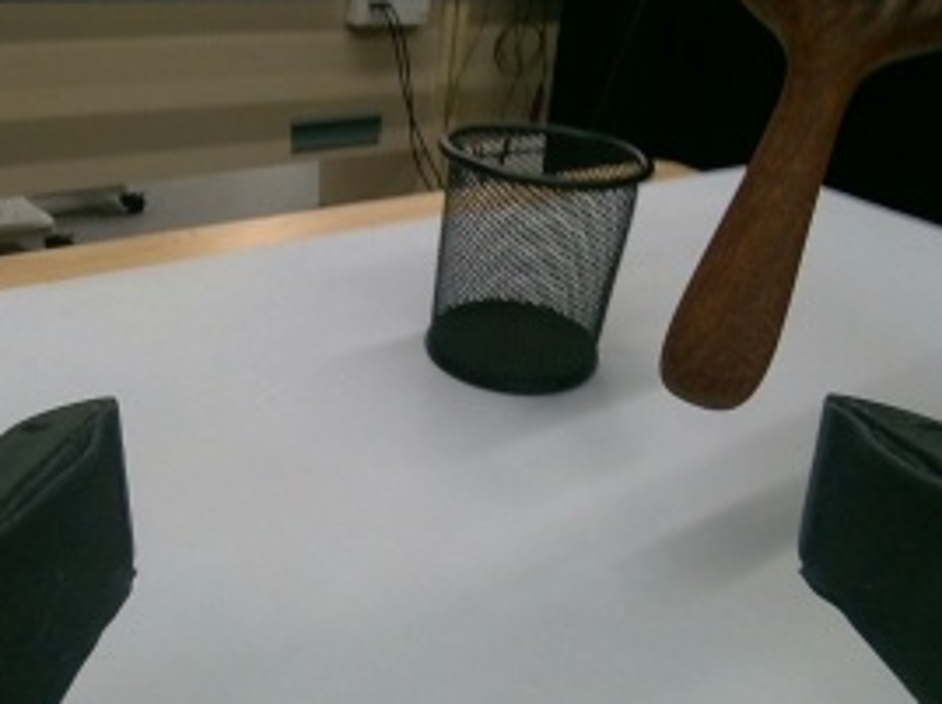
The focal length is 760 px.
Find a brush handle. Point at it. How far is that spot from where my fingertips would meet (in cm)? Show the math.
Where the fingertips would meet: at (447, 436), depth ≈ 11.4 cm
Brush handle: at (719, 348), depth ≈ 21.6 cm
Forward = object depth − fingertip depth = 21.6 − 11.4 = 10.2 cm
Right of the fingertips ≈ 8.6 cm
Down from the fingertips ≈ -1.8 cm
Distance = √(forward² + right² + down²) = √(10.2² + 8.6² + (-1.8)²) = 13.5 cm
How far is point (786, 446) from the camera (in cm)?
31.5
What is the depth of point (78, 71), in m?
1.286
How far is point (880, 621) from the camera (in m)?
0.081
